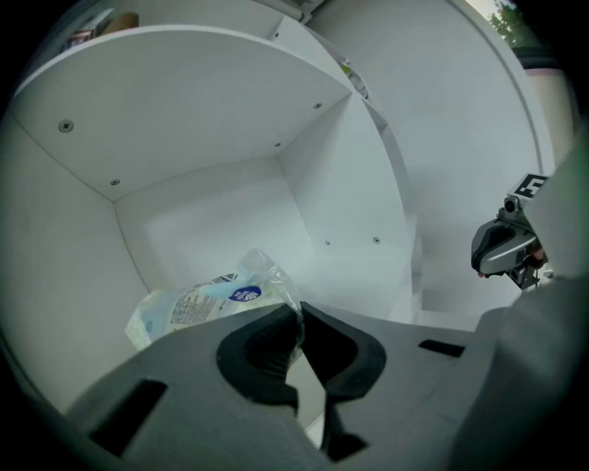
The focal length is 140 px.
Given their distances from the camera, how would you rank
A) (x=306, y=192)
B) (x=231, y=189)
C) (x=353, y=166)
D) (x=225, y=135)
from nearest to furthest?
(x=225, y=135), (x=353, y=166), (x=231, y=189), (x=306, y=192)

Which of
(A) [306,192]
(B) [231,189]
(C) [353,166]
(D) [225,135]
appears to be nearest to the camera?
(D) [225,135]

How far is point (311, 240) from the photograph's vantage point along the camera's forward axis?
385mm

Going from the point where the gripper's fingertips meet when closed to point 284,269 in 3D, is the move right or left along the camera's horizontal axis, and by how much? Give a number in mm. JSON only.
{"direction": "left", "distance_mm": 32}

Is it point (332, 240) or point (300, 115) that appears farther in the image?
point (332, 240)

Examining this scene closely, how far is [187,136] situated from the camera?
13.1cm

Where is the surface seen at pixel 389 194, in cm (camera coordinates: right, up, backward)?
(16.1, 6.9, -20.4)

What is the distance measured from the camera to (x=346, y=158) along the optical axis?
228 mm

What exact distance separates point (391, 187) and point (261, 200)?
25.9cm

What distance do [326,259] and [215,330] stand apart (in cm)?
31.8

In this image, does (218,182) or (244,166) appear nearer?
(218,182)

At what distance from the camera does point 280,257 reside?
1.070 ft

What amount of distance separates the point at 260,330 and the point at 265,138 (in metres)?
0.287

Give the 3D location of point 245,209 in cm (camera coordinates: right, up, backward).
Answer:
(-10.4, 5.5, -28.1)

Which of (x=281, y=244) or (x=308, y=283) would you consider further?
(x=281, y=244)

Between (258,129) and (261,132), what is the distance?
0.054ft

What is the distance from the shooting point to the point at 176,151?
0.144m

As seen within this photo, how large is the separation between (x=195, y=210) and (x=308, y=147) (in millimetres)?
258

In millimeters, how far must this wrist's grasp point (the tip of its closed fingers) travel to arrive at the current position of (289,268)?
233

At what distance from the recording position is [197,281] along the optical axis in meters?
0.212

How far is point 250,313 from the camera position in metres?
0.085

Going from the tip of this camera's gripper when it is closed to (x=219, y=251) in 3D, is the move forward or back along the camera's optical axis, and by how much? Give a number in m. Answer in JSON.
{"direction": "forward", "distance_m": 0.132}

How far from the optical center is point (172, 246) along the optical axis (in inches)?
7.51

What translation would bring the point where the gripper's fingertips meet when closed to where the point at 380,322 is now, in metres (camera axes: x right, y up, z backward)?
(0.042, 0.003, 0.045)

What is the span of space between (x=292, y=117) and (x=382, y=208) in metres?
0.220

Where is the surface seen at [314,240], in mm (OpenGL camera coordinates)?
(54, -15, -377)

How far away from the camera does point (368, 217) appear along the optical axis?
0.810ft
